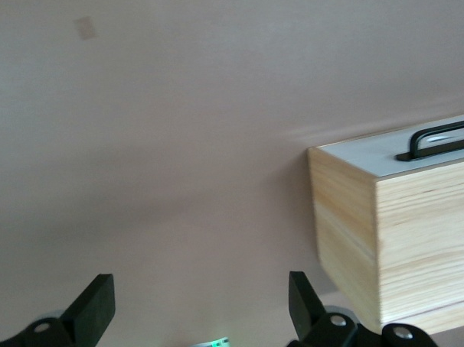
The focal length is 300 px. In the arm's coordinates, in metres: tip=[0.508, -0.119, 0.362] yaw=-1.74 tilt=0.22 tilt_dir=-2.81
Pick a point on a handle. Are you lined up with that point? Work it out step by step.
Handle: at (433, 150)
Where the gripper would land: (192, 144)
Error right in the image ≈ 0.322 m
Error up in the image ≈ 0.011 m (measured parallel to the ground, though from here the point appears below the landing spot)
Image right, in the arm's axes = (cos(yaw), sin(yaw)) = (cos(-1.74), sin(-1.74)) = (-0.168, -0.986)
Image up, in the arm's axes = (-sin(yaw), cos(yaw)) = (0.986, -0.168)
Move = error right * image right + error up * image up = 0.322 * (-0.168, -0.986) + 0.011 * (0.986, -0.168) = (-0.043, -0.319) m
New position = tip + move = (0.508, -0.119) + (-0.043, -0.319) = (0.465, -0.438) m
Length of the move = sqrt((-0.043)^2 + (-0.319)^2) = 0.322 m
Lined up (within 0.02 m)? 0.322 >= 0.02, so no
